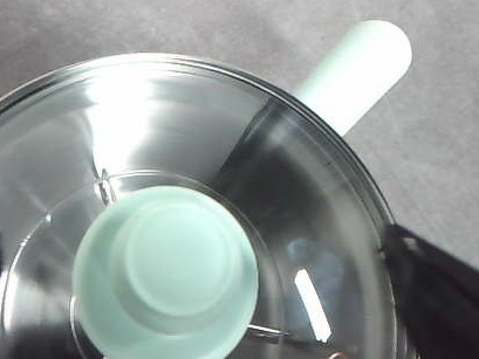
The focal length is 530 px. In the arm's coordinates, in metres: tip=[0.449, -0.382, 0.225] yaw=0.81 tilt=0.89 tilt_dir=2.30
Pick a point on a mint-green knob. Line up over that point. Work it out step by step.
Mint-green knob: pixel (165, 280)
Where the gripper would land: (198, 243)
Error right in the image ≈ -0.007 m
Error up in the image ≈ -0.008 m
Image right, in the arm's axes = (cos(yaw), sin(yaw)) = (cos(0.81), sin(0.81)) = (0.689, 0.724)
Image up, in the arm's axes = (-sin(yaw), cos(yaw)) = (-0.724, 0.689)
Move = error right × image right + error up × image up = -0.007 × (0.689, 0.724) + (-0.008) × (-0.724, 0.689) = (0.001, -0.011) m
New position = tip + move = (0.449, -0.382) + (0.001, -0.011) = (0.450, -0.393) m
Distance to move = √(0.001² + (-0.011)²) = 0.011 m
Lined up before the move (within 0.02 m)? 0.011 < 0.02, so yes
